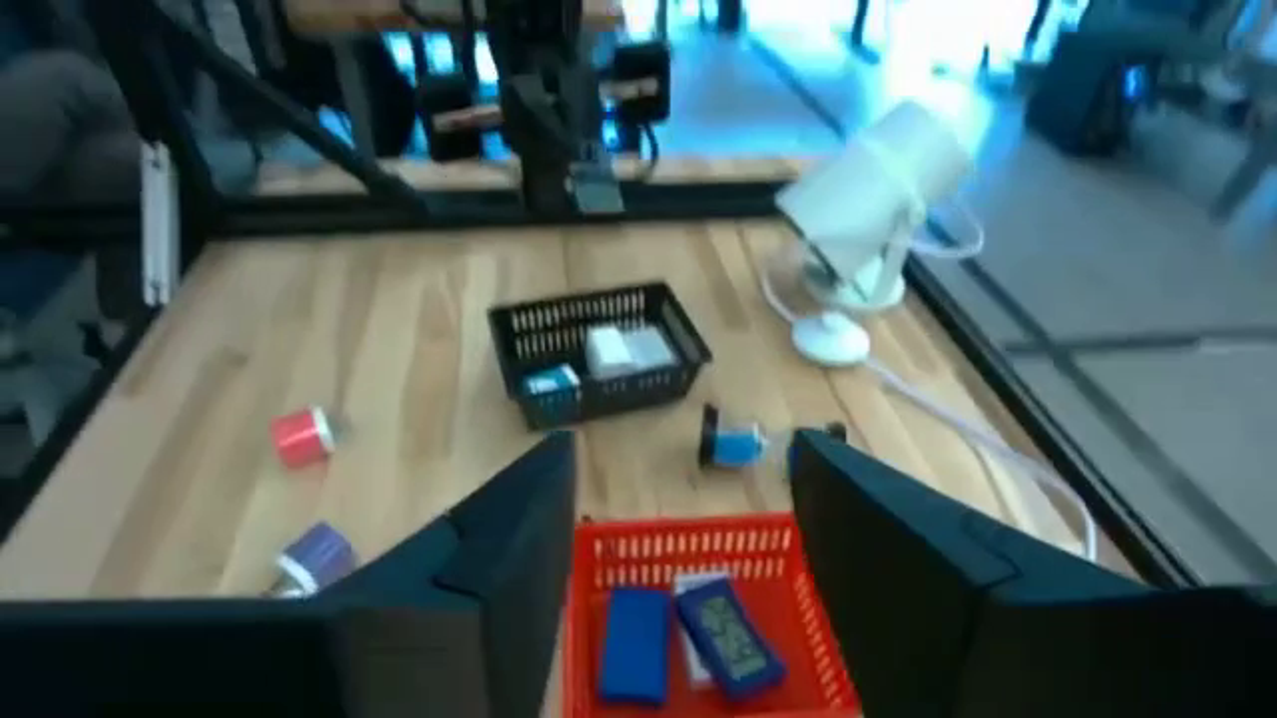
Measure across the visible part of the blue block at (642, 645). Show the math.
True size ≈ 3.6 cm
Edge pixels: (604, 644), (670, 647)
Size in pixels = √((670 − 604)² + (647 − 644)²) = 66 px
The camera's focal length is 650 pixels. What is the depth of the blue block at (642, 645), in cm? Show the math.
Depth = focal length × true size ÷ size in pixels = 650 × 3.6 ÷ 66 = 35.5 cm
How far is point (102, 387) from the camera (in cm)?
51.6
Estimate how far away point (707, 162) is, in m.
0.844
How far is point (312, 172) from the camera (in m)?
0.780
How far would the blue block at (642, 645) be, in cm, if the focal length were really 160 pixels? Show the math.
Depth = focal length × true size ÷ size in pixels = 160 × 3.6 ÷ 66 = 8.7 cm
